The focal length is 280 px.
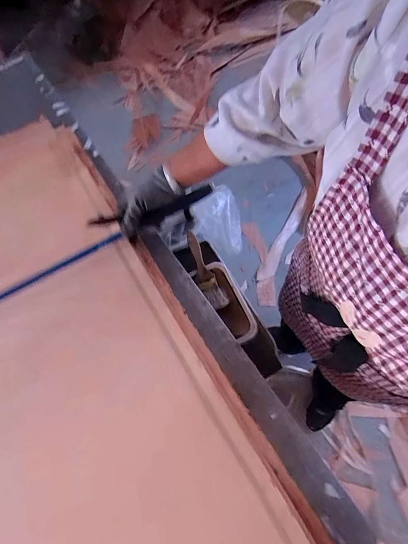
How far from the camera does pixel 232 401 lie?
0.42m

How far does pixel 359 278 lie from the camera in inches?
9.60

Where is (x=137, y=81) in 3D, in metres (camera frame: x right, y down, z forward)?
(-0.437, -1.244, 1.851)

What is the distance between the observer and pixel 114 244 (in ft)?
1.59

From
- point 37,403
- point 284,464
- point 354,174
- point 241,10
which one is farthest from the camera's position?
point 241,10

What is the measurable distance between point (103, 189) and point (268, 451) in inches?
22.08

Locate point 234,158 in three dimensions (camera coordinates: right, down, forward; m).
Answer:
(0.044, -0.167, 0.418)

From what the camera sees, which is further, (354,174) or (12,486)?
(12,486)

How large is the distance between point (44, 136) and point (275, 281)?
104.0 cm

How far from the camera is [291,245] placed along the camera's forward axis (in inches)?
54.57

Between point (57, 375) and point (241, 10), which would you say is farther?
point (241, 10)

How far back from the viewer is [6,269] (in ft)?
1.79

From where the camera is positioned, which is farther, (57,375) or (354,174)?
(57,375)

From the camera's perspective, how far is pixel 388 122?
0.20 meters

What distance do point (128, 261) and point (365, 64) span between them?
39.6 cm

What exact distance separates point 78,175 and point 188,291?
36.4 centimetres

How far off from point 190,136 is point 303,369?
141.3 cm

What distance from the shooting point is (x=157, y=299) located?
0.48 m

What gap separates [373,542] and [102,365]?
438mm

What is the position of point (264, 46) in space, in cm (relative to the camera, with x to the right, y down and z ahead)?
(42.0, -157.2, 197.4)

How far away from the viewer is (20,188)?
59.8 cm

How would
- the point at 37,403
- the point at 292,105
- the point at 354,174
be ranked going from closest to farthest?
the point at 354,174 → the point at 292,105 → the point at 37,403

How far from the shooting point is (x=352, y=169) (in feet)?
0.75
